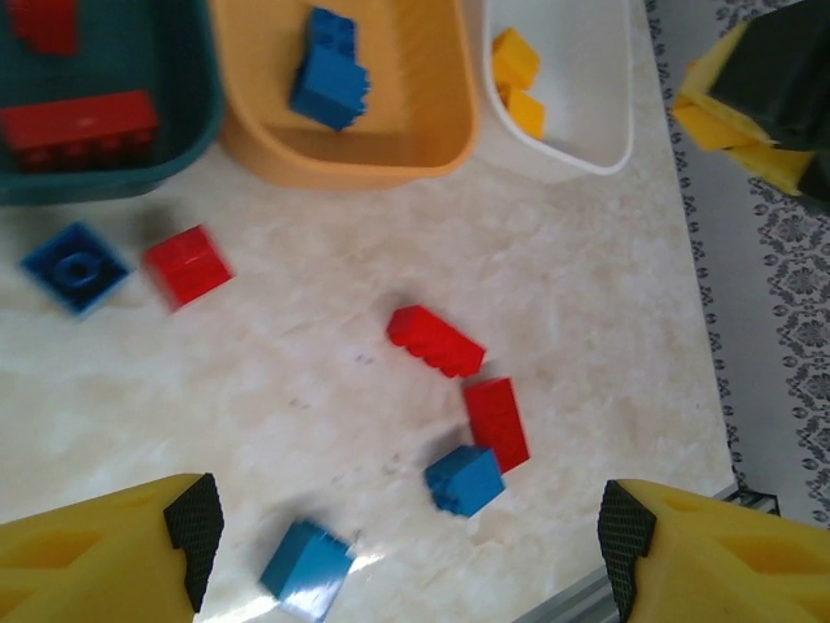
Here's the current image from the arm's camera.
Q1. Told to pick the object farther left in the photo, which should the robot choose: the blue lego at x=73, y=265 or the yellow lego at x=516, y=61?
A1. The blue lego

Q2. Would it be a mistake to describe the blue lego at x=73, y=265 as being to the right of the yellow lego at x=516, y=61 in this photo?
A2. Yes

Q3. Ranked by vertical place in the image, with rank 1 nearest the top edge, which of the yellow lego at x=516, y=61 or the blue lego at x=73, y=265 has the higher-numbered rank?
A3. The blue lego

